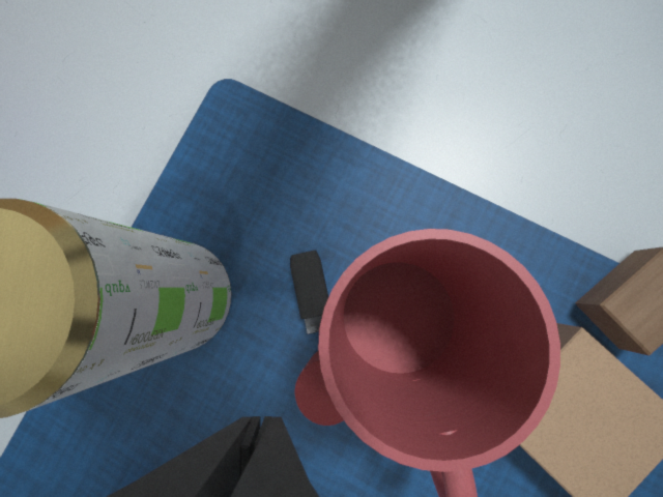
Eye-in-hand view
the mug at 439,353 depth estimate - 0.209 m
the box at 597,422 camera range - 0.179 m
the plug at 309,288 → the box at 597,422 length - 0.159 m
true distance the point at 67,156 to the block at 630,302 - 0.344 m
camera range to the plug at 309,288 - 0.213 m
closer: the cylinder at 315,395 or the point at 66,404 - the cylinder at 315,395
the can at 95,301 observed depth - 0.108 m
